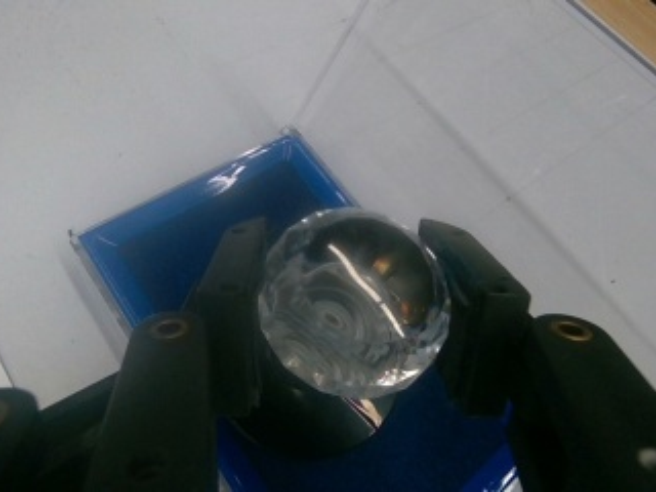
nearer the camera? the spot at column 160, row 167 or the spot at column 226, row 308 Answer: The spot at column 226, row 308
How far into the scene is the spot at column 13, row 50, counting from the camera? A rough figure will do. Answer: 7 inches
If I'm looking through this camera, how far away is the spot at column 480, row 158? A rough figure will do. Answer: 8 inches
Say which is nearer to the lens: the spot at column 597, row 35 or the spot at column 365, row 324. Answer: The spot at column 365, row 324
Estimate the distance that separates the spot at column 160, row 167 and the spot at column 480, row 158. A rough figure will do. Answer: 5 inches
Compute the depth of the spot at column 152, row 177 in camera coordinates. A rough figure will do. Answer: 6 inches
